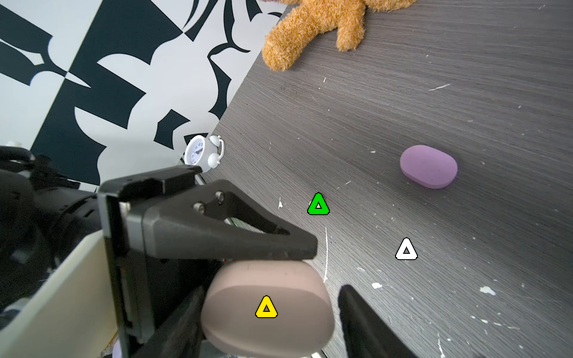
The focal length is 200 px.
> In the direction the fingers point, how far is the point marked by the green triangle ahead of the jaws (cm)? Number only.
21.4
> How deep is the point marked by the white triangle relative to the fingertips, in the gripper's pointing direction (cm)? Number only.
12.9
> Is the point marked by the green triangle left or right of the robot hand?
right
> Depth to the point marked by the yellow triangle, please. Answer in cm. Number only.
8.1
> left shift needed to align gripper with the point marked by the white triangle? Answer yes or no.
No
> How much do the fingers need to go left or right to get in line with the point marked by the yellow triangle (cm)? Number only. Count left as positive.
0.2
